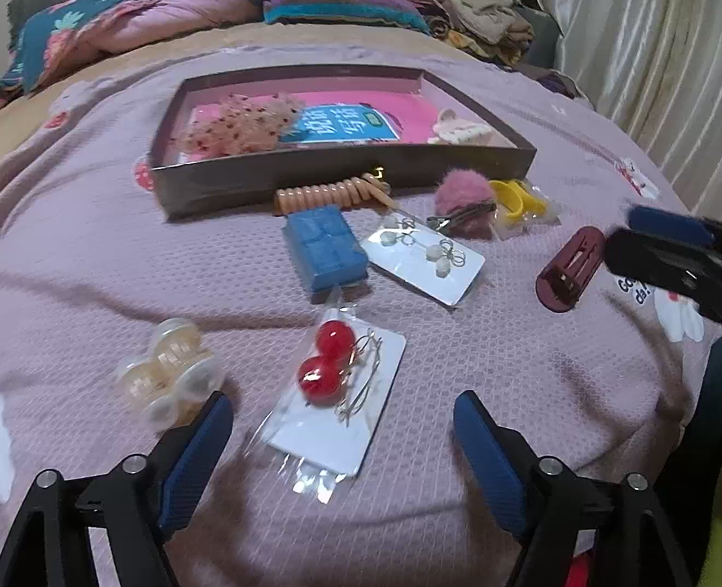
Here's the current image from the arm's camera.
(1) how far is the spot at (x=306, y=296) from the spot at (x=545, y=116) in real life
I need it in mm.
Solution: Approximately 508 mm.
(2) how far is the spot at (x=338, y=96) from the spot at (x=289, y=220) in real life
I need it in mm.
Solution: Approximately 265 mm.
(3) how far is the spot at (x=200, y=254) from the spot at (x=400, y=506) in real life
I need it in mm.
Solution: Approximately 160 mm.
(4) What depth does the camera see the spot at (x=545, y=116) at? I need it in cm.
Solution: Around 43 cm.
